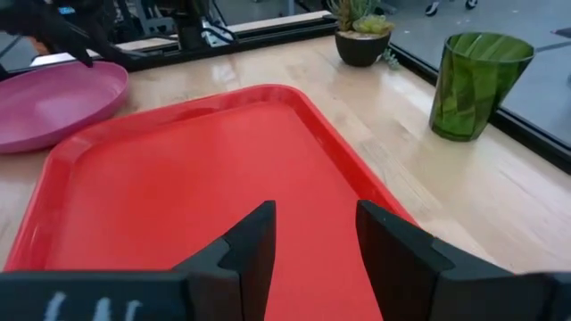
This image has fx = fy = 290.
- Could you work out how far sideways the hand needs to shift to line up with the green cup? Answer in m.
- Lining my fingers up with the green cup takes a sideways move of 0.206 m right.
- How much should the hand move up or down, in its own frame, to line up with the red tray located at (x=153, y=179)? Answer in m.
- In the gripper's frame, the vertical correction needed to align with the red tray located at (x=153, y=179) is 0.088 m down.
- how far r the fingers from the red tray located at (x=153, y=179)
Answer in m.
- Measured at the fingertips, my distance to the red tray is 0.296 m.
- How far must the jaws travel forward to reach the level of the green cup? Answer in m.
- For the fingertips to be even with the green cup, the arm must advance 0.246 m.
